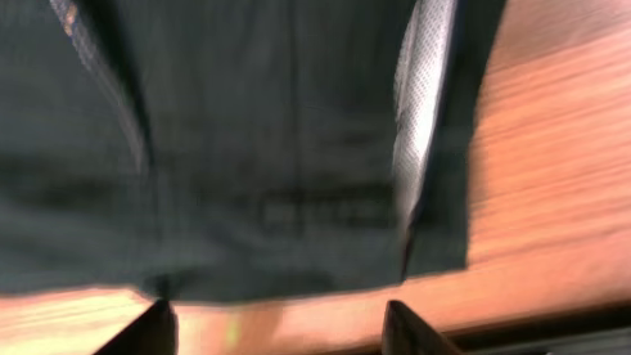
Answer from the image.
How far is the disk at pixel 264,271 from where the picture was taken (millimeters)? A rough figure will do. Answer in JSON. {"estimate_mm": null}
what is the distance from camera to the folded black shorts at pixel 193,134 minus the distance to the surface at 80,35
[millimeters] A rough figure will do. Answer in JSON. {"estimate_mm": 37}
is the surface at 251,167 nearer to camera compared to the surface at 39,288
Answer in JSON. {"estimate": true}
From this vantage point, how far off is the surface at 616,55 (millimeters)? A rough figure will do. Answer in JSON. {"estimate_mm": 180}
